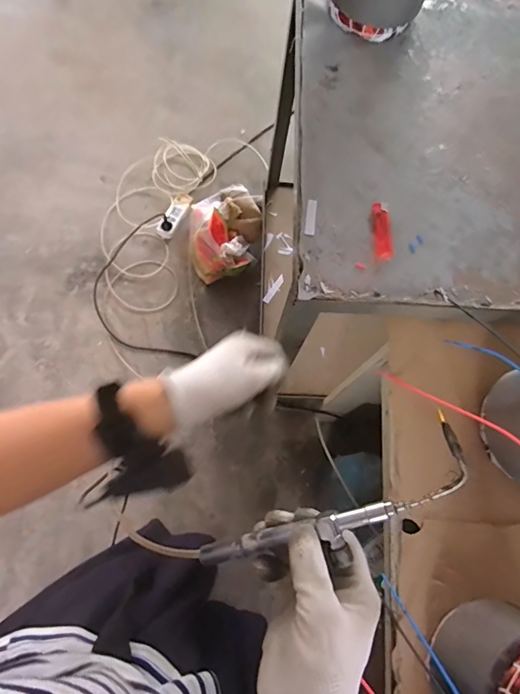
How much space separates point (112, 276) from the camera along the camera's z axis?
4.879 ft

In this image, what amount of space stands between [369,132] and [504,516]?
0.563 m

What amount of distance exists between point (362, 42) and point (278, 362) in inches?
24.75

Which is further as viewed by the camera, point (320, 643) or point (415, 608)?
point (415, 608)

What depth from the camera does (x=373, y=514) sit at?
0.883 feet

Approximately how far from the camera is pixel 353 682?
0.249 m

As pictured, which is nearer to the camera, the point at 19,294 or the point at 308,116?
the point at 308,116

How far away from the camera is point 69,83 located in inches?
69.18

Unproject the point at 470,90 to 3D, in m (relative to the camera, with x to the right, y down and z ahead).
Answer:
(0.346, -0.421, 0.710)

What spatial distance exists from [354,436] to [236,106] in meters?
1.370

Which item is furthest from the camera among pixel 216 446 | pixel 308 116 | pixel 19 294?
pixel 19 294

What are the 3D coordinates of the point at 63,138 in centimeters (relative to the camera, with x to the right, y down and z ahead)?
(-77.6, -82.4, 170.7)

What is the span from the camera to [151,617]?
0.496 metres

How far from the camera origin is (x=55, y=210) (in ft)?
5.241

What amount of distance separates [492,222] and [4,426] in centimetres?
65.1

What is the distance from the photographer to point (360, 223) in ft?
1.967

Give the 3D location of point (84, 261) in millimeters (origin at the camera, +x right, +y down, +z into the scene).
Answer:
(-603, -292, 1484)

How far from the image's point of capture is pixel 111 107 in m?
1.755

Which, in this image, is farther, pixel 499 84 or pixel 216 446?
pixel 216 446

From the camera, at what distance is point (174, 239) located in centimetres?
153.9

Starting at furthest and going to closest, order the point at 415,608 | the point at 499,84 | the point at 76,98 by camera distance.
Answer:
the point at 76,98, the point at 499,84, the point at 415,608

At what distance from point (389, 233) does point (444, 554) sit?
41.8cm

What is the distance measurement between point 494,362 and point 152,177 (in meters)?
1.429
